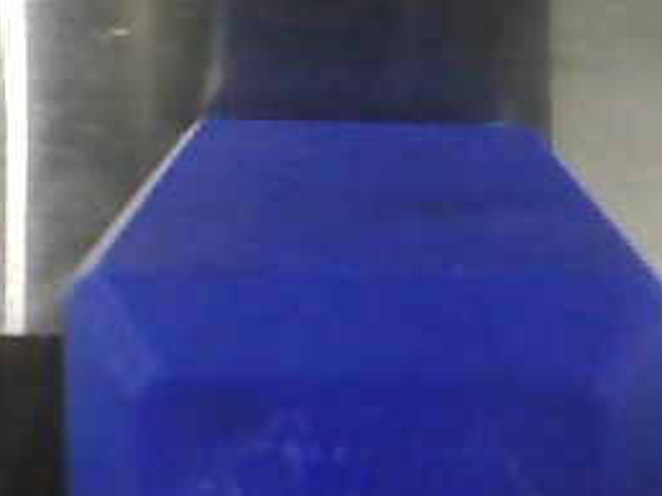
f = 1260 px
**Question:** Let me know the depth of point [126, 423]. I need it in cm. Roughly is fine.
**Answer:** 8 cm

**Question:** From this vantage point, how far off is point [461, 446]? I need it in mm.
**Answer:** 83 mm

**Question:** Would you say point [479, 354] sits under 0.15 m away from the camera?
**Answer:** yep

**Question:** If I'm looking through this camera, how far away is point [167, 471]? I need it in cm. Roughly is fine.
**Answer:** 8 cm

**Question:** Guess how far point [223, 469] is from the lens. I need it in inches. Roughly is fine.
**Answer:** 3 in

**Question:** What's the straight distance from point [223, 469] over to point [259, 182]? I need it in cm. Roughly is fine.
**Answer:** 4 cm

